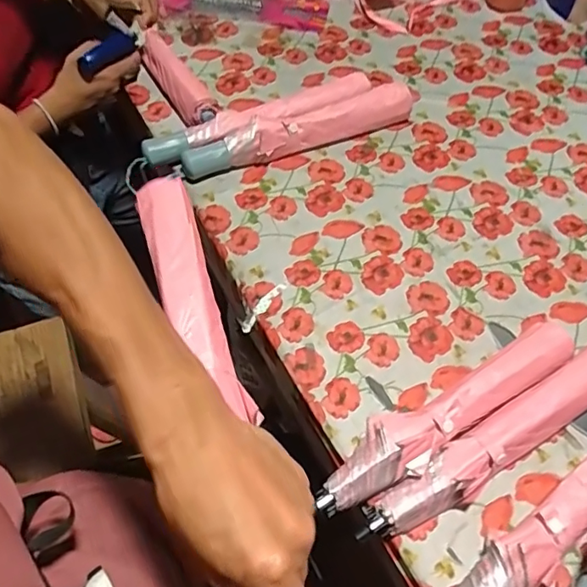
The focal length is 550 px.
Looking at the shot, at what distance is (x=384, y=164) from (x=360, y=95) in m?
0.113

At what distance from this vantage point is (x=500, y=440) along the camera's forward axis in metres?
0.534

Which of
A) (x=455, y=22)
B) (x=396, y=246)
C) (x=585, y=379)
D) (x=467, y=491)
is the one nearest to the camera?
(x=467, y=491)

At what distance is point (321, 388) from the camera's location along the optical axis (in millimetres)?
589

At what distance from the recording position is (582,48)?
0.990 m

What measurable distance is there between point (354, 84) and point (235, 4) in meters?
0.398

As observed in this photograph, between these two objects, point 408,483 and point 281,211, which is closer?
point 408,483

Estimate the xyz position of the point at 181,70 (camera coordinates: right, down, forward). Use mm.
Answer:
(-187, -371, 913)

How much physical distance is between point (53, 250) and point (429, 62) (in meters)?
0.835

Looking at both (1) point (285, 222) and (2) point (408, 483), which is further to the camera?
(1) point (285, 222)

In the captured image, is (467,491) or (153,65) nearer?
(467,491)

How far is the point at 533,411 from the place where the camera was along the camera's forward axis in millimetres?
551

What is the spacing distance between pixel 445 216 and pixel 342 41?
448 millimetres

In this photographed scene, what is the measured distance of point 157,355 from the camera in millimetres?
307

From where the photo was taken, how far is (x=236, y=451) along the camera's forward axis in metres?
0.300

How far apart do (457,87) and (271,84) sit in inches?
12.25

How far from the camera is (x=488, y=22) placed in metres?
1.036

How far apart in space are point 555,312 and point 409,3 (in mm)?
725

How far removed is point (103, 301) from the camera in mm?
316

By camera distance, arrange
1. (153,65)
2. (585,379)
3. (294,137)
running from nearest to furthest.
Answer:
(585,379)
(294,137)
(153,65)

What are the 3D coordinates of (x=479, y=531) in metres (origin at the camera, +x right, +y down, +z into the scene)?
(0.176, 0.225, 0.517)

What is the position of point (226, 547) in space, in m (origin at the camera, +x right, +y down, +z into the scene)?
(-0.034, 0.129, 0.279)

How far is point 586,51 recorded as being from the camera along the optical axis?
98.3cm
